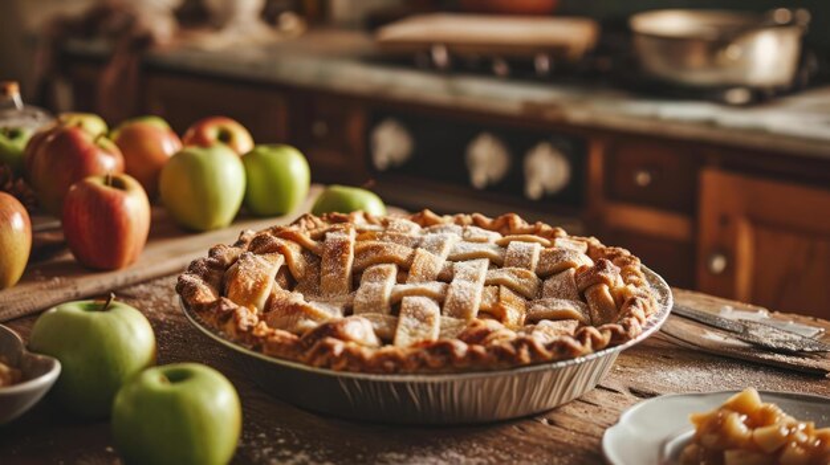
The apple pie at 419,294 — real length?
That's around 29.9 cm.
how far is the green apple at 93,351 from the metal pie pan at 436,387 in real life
Around 20.6 cm.
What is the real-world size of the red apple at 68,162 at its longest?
around 7.2 cm
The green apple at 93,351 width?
Probably around 7.0 cm.
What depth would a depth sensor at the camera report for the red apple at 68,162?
Somewhere near 131.3 cm.
